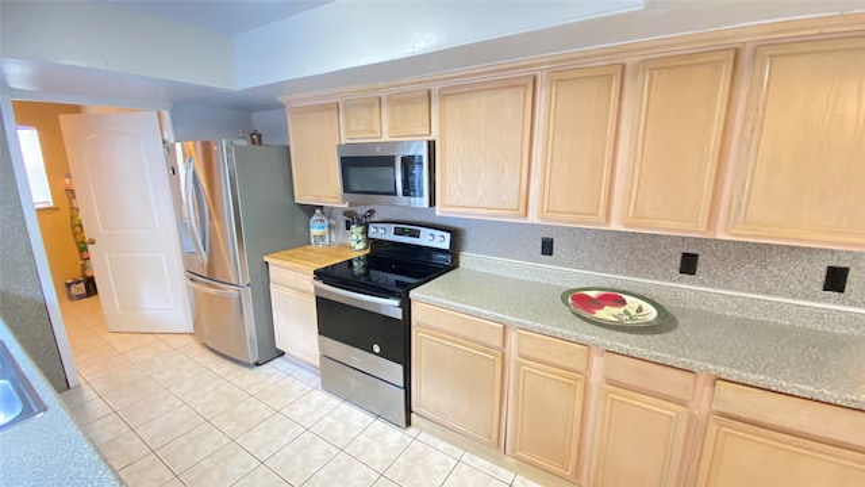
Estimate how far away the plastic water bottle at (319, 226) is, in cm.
303.1
